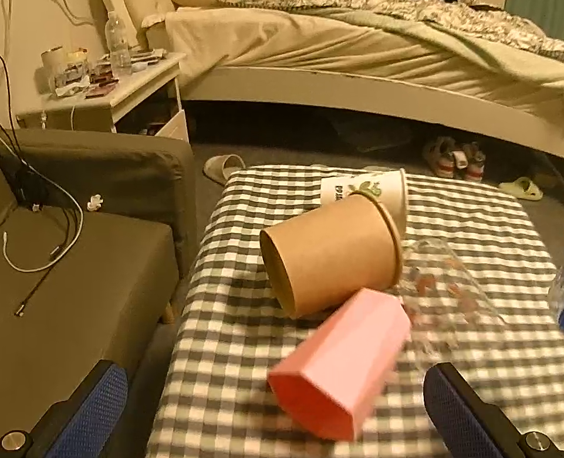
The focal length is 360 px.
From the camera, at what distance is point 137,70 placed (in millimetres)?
980

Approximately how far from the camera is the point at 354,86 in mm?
1213

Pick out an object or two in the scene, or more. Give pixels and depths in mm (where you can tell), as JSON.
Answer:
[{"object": "bed", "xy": [376, 48], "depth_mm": 1128}, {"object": "white cup", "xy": [374, 187]}, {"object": "plain kraft-brown cup", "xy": [329, 260], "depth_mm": 250}, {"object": "clear cup", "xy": [446, 295]}, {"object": "pink cup", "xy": [341, 365], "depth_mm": 194}]

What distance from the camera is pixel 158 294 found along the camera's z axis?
69.8 centimetres

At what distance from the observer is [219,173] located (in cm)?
133.3

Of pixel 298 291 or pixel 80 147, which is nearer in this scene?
pixel 298 291

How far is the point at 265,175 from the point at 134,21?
120.9 centimetres

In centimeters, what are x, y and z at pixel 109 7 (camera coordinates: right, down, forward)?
(-62.8, -84.6, 104.9)

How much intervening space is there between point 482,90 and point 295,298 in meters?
1.27

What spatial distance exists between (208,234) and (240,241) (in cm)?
3.9

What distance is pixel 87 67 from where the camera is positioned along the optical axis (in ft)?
2.96

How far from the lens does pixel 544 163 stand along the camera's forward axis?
147.2 centimetres

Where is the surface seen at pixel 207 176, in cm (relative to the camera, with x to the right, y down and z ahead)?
(-28.4, -20.3, 135.9)

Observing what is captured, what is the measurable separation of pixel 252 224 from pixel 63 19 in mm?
1191

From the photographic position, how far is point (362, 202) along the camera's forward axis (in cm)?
27.2

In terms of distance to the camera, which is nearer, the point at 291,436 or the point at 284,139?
the point at 291,436

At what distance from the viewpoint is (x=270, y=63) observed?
1230mm

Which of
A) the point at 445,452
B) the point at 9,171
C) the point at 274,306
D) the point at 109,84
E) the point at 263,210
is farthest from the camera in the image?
the point at 109,84
